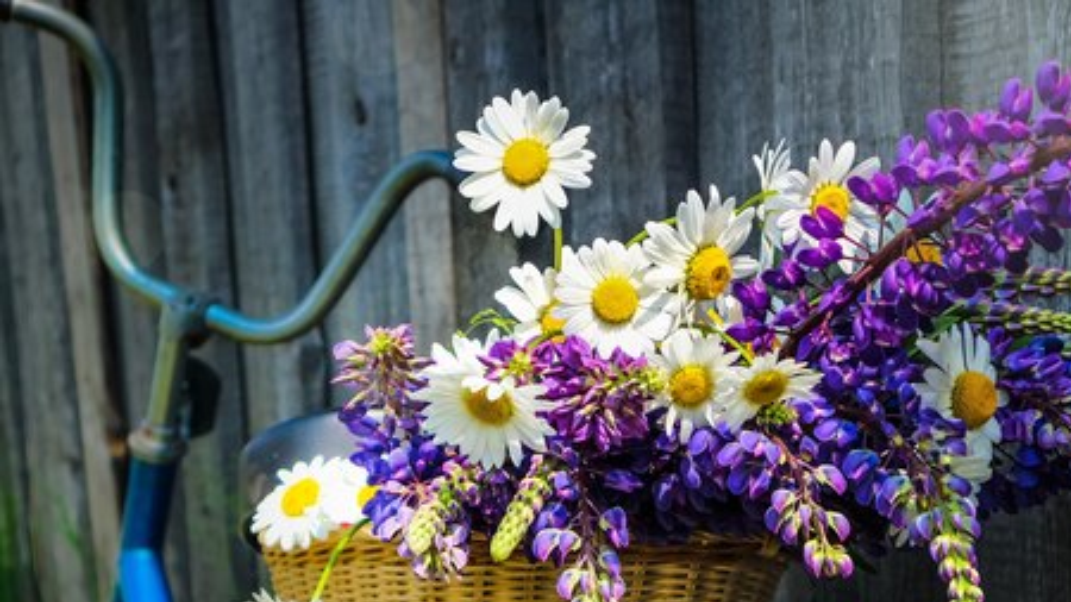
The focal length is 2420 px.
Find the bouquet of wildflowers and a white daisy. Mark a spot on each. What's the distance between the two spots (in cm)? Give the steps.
Bouquet of wildflowers: at (838, 350), depth ~ 149.7 cm
White daisy: at (524, 162), depth ~ 152.4 cm
Gap in the image plane ~ 23.1 cm
Depth gap = 152.4 - 149.7 = 2.7 cm
Distance = sqrt(gap in the image plane**2 + depth gap**2) = sqrt(23.1**2 + 2.7**2) = 23.3 cm
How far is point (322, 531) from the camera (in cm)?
157.6
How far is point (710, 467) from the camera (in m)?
1.462
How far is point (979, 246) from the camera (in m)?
1.486
